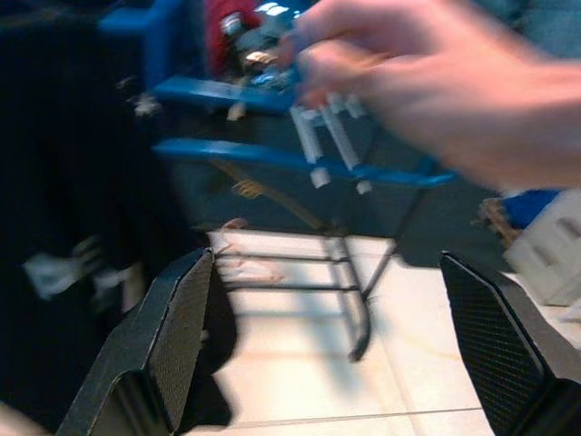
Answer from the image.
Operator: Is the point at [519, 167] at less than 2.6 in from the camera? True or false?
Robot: False
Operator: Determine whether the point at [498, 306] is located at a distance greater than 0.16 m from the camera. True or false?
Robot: False
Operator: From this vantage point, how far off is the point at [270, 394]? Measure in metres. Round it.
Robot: Approx. 0.83 m
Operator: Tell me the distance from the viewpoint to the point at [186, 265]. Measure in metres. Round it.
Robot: Approx. 0.09 m
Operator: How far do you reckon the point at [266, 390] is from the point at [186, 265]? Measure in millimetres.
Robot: Approx. 839 mm
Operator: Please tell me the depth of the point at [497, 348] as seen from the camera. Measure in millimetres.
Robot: Approx. 80 mm
